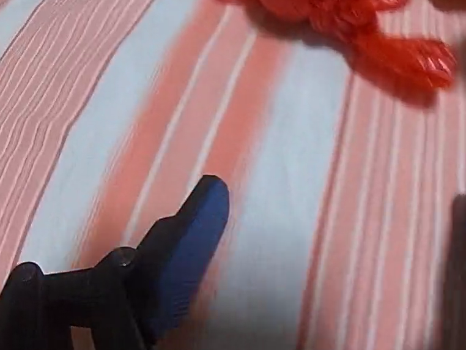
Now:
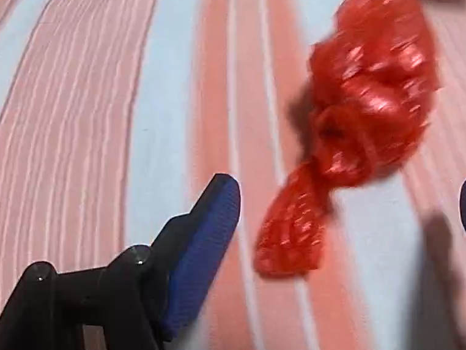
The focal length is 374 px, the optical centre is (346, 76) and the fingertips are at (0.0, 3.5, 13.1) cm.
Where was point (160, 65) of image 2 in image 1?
[114, 84]
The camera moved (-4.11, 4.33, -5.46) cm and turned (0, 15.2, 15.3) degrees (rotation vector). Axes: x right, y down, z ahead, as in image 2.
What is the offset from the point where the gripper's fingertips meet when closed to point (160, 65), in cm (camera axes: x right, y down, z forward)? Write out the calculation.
Match in image 1: (114, 84)
Lens distortion: too large to triangulate
Depth by eye ≈ 16.4 cm
Right of the camera ≈ -9.0 cm
Down from the camera ≈ -0.5 cm
From the fingertips = (right, down, depth) − fingertips = (-9.0, -0.5, 16.4) − (0.0, 3.5, 13.1) = (-9.0, -4.0, 3.3) cm
Would the fingertips close on that exact spot? no
